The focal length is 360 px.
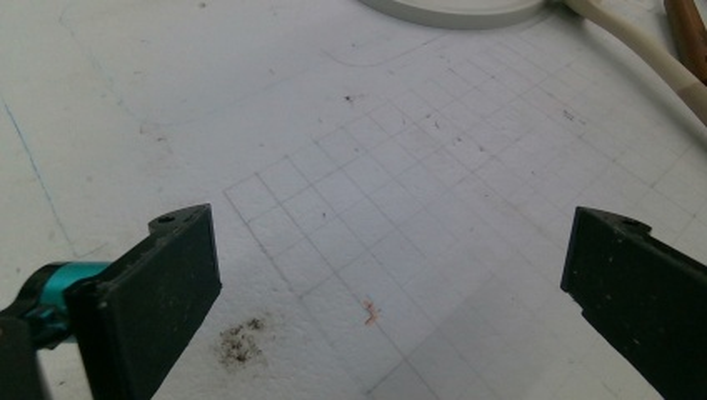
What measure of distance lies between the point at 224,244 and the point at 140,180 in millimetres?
62

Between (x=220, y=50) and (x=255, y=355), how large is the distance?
0.680 ft

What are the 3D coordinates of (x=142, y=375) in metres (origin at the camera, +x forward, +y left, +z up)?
(0.063, 0.037, -0.031)

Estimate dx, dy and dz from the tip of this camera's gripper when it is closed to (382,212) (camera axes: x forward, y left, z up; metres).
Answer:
(0.075, -0.006, 0.001)

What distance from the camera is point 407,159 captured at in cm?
20.9

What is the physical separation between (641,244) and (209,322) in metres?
0.149

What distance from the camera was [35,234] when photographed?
0.558 feet

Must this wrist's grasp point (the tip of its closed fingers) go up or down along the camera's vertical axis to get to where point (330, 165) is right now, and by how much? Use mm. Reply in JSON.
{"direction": "up", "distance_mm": 26}

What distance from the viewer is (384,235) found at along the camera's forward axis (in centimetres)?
18.0

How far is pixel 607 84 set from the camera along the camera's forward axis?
0.260 m

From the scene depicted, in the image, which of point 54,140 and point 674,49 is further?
point 674,49

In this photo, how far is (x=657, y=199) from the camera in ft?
0.669

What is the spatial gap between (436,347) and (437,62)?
0.196 metres

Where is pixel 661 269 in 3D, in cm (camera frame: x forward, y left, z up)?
(6.8, -5.9, -1.3)

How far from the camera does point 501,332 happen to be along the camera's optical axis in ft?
0.517

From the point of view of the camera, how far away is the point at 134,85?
0.753 ft

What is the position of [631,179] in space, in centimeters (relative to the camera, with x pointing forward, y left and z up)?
(21.1, -16.3, 1.2)

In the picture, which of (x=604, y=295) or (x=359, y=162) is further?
(x=359, y=162)

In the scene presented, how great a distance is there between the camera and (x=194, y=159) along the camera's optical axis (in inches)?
7.88

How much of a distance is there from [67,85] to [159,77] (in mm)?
54

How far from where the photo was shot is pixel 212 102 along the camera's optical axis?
0.740 feet

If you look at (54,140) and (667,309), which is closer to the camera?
(667,309)

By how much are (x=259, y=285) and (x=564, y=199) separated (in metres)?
0.168

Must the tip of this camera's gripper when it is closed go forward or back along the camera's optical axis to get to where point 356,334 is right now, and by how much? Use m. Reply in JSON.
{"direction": "forward", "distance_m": 0.040}

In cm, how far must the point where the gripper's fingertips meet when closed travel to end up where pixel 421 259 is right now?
6.9

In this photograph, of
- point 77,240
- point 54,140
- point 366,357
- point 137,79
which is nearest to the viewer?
point 366,357

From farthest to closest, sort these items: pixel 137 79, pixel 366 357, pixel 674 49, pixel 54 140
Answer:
1. pixel 674 49
2. pixel 137 79
3. pixel 54 140
4. pixel 366 357
